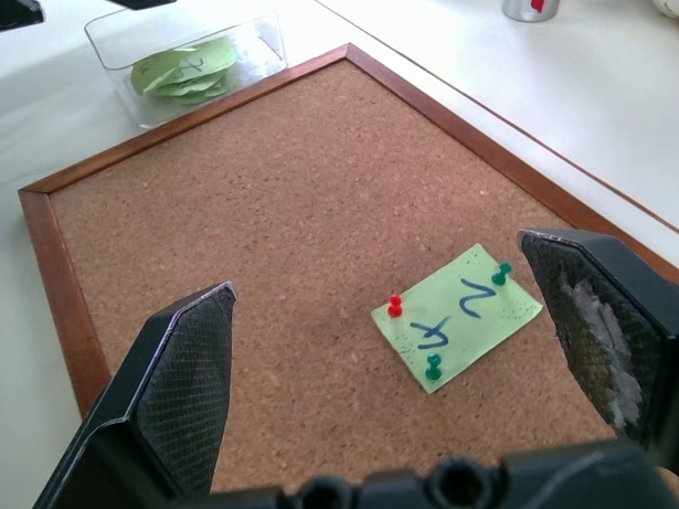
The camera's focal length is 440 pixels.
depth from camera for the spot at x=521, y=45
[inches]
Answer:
The spot at x=521, y=45 sits about 15.2 inches away.
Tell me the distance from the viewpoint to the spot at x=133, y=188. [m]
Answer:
Estimated at 0.302 metres.
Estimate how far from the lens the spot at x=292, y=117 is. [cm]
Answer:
Approximately 33.7 centimetres.
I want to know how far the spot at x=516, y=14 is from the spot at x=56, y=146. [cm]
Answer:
About 42.3 centimetres, straight-line.
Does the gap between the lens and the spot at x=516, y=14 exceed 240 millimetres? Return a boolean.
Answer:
true
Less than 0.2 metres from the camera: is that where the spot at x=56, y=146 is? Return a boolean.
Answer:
false
